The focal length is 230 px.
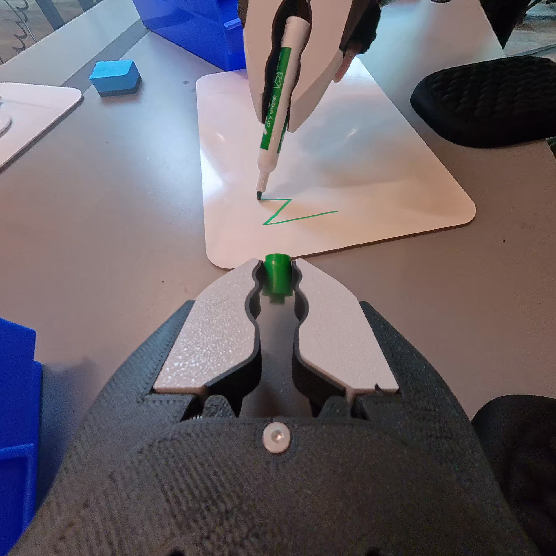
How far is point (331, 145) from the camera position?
0.247 m

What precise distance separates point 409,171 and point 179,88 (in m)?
0.319

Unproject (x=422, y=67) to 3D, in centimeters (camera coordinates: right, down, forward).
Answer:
(19.6, -28.6, 31.6)

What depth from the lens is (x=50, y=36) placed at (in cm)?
42.4

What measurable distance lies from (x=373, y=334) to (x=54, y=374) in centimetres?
19.7

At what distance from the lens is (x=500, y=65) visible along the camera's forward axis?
0.272 metres

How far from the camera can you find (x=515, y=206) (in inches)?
7.89

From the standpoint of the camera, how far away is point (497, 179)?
216mm

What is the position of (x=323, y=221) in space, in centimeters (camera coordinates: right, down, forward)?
(3.9, -4.9, 20.1)

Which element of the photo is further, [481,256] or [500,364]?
[481,256]

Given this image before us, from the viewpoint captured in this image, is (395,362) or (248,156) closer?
(395,362)

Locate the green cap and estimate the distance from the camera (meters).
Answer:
(276,275), 0.129 meters

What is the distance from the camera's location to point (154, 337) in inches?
3.07

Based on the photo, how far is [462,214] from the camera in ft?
0.642

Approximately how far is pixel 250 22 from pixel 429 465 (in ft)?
0.808

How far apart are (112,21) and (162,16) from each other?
0.598ft

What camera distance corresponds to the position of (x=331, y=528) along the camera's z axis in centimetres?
3.9
